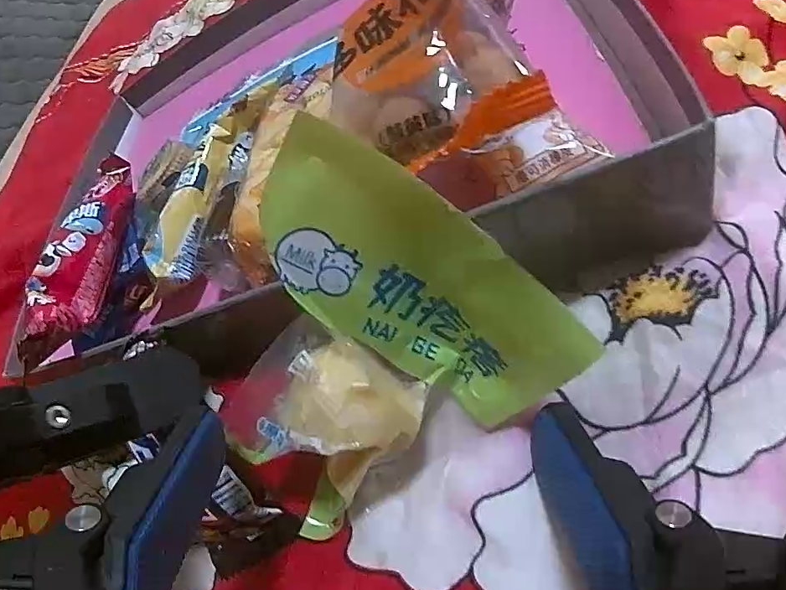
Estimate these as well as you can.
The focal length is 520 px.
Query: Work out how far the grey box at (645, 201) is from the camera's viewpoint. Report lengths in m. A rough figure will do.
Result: 0.11 metres
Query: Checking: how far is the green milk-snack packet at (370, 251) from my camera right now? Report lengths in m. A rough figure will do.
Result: 0.11 metres
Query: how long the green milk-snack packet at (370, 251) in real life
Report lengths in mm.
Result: 76 millimetres
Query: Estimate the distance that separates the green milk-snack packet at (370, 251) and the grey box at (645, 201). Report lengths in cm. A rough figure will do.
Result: 6 centimetres
